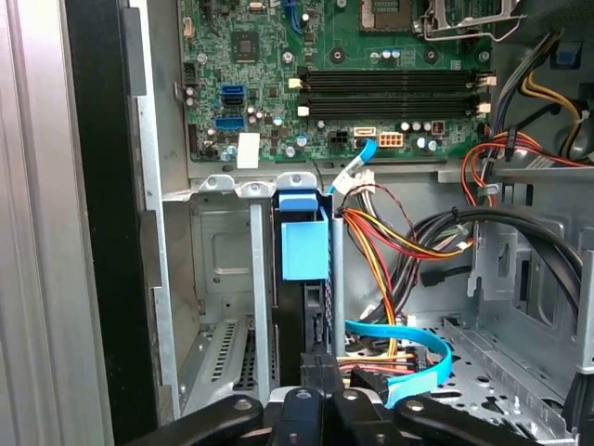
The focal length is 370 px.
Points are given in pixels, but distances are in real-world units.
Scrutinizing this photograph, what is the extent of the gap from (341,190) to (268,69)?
0.379 ft

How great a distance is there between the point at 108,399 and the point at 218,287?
173 mm

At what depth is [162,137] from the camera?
23.1 cm

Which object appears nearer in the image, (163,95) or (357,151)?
(163,95)

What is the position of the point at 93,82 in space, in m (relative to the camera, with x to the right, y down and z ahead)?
(-0.075, -0.054, 0.134)

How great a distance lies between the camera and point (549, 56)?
30.6 centimetres

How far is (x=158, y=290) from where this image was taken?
0.153m

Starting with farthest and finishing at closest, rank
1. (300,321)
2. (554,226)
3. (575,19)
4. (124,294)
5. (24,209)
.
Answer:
(24,209), (575,19), (554,226), (300,321), (124,294)

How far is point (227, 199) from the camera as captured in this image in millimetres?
312

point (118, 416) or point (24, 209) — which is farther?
point (24, 209)

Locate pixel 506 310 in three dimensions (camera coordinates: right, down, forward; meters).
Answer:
(0.166, 0.066, 0.289)

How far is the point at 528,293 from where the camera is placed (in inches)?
12.72

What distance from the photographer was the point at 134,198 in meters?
0.141

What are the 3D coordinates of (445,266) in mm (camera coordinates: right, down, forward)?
(135, 34, 331)

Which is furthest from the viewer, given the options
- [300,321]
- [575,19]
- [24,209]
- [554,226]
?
[24,209]

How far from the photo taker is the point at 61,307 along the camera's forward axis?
323mm

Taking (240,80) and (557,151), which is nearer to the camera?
(240,80)

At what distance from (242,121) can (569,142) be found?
0.251 metres

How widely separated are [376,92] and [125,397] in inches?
10.32

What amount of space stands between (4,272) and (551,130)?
49.2 centimetres

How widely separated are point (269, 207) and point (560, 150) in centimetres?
26.1

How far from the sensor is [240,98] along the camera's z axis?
281 millimetres

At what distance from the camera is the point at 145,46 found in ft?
0.460
